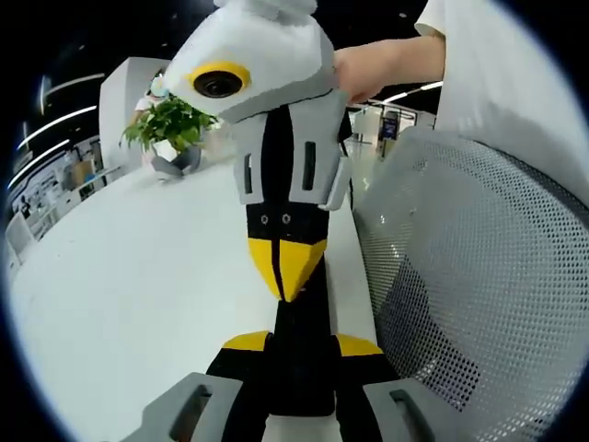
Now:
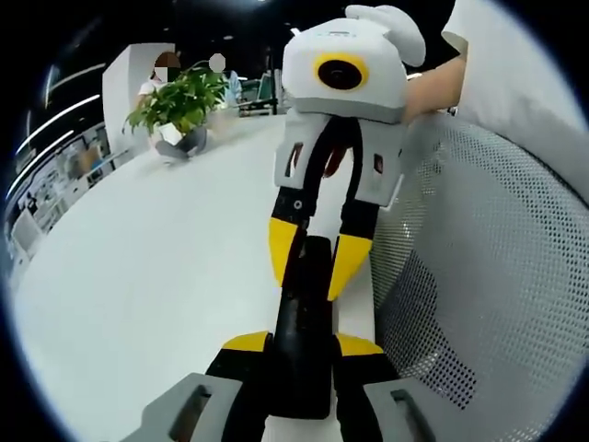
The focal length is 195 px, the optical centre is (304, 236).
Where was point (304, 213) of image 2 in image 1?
moved
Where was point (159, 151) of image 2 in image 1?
[155, 167]
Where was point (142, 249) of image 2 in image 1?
[138, 257]
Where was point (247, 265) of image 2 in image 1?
[245, 273]
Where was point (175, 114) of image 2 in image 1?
[171, 131]
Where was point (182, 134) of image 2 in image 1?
[177, 152]
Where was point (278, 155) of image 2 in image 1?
moved
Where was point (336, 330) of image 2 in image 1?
[335, 330]
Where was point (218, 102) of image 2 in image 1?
[212, 122]
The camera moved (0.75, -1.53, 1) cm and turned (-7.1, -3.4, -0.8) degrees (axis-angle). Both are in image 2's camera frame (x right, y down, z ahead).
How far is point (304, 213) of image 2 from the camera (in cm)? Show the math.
Match in image 1: it moved, so can't triangulate
Depth by eye ≈ 12.9 cm
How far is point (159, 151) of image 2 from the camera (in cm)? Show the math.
Match in image 1: (155, 167)
Lens distortion: too large to triangulate
Depth by eye ≈ 37.8 cm
